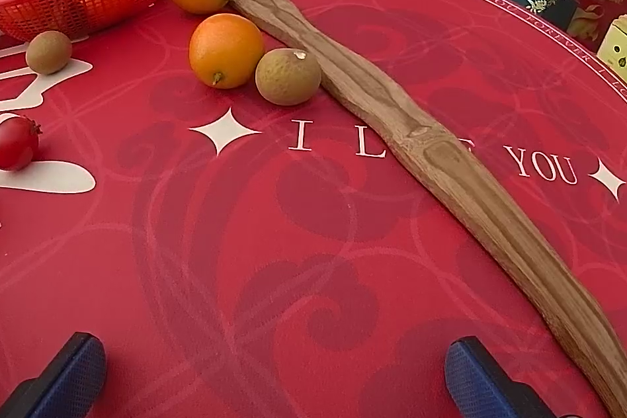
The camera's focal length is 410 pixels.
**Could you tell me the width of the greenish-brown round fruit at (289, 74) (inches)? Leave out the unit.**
1.1

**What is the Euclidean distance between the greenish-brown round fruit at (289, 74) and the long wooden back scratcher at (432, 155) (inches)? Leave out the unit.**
2.6

